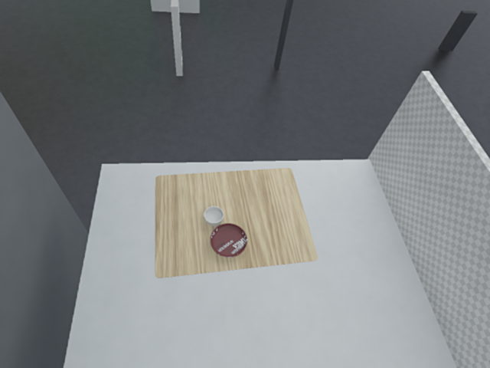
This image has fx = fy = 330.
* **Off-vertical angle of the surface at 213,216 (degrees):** 90
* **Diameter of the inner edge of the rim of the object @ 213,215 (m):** 0.052
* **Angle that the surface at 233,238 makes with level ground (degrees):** 0
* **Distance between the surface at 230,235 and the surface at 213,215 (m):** 0.078
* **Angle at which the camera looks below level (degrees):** 54
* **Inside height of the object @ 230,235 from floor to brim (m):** 0.012
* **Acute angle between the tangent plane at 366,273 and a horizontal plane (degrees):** 0
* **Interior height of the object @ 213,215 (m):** 0.017
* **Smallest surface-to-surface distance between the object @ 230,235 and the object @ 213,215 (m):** 0.007
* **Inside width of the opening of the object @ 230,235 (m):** 0.098
